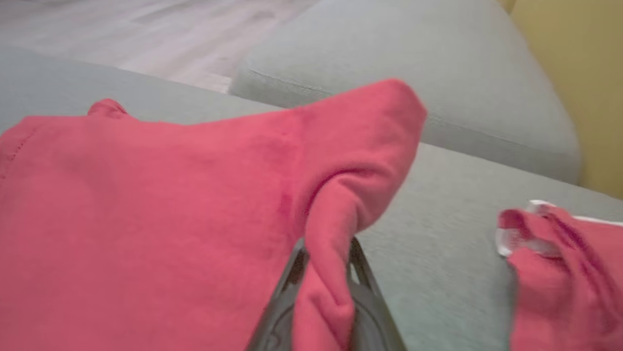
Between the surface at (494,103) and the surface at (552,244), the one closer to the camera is the surface at (552,244).
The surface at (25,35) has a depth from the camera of 140.0 centimetres.
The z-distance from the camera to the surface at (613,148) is 42.7 centimetres.
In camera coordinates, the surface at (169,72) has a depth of 122.3 centimetres.
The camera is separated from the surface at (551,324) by 13.7 centimetres.
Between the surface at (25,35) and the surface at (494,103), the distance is 181.2 centimetres.
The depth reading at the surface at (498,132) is 42.6 centimetres.
